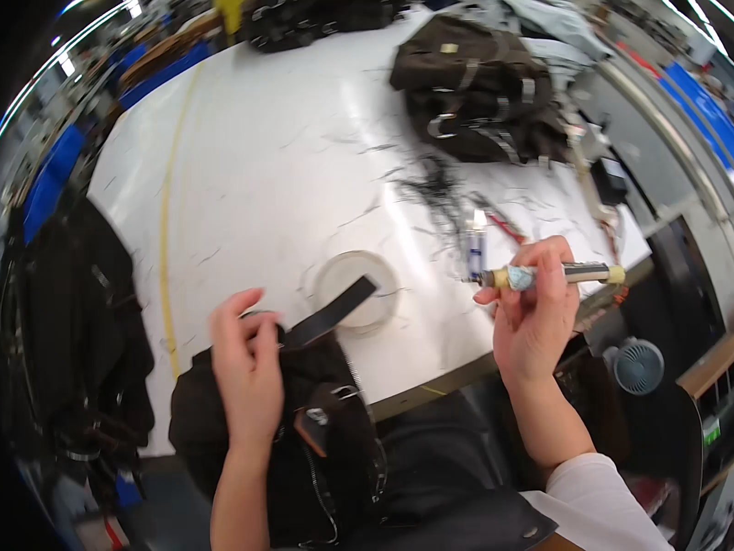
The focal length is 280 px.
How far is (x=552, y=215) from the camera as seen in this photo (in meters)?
0.346

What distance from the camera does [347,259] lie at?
0.304 meters

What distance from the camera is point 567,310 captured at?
0.524 ft

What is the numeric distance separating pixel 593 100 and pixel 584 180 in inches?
17.82

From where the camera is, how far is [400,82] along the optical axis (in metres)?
0.344

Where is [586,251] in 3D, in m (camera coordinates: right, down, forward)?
(0.321, -0.037, 0.322)

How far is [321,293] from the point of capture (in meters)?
0.299

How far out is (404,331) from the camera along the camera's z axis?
0.317m

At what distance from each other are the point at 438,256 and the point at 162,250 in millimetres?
433

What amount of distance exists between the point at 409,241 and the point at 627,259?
0.355m

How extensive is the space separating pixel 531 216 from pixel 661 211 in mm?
423

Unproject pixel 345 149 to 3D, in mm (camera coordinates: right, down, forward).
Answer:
(-38, -193, 405)

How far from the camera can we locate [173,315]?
34.4 cm

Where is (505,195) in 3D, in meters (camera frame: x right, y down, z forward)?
(0.197, -0.117, 0.361)

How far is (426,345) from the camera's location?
1.019 feet

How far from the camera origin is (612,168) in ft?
0.961
